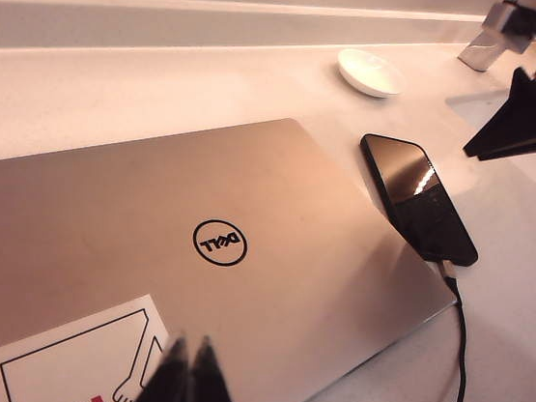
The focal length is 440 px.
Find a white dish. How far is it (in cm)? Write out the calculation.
Location: (369, 71)
Edges: (337, 58), (398, 88)
Size in the image = √((398 - 337)² + (88 - 58)²) = 68 px
Real size ≈ 9.4 cm
Distance = focal length × real size / size in the image = 440 × 9.4 / 68 = 60.8 cm
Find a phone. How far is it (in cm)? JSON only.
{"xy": [419, 198], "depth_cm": 44.1}
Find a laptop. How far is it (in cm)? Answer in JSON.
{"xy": [209, 236], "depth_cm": 31.0}
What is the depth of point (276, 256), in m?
0.317
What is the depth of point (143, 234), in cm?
29.4
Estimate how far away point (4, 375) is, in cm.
21.2
